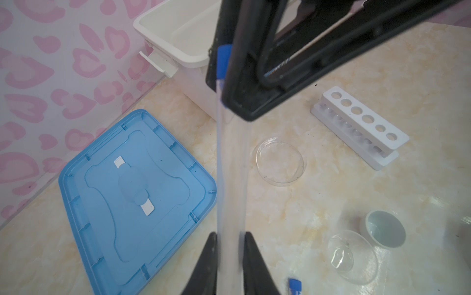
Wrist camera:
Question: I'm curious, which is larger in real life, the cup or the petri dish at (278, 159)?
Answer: petri dish

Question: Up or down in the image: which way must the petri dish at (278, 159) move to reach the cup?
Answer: down

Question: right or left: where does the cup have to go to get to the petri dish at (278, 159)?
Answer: left

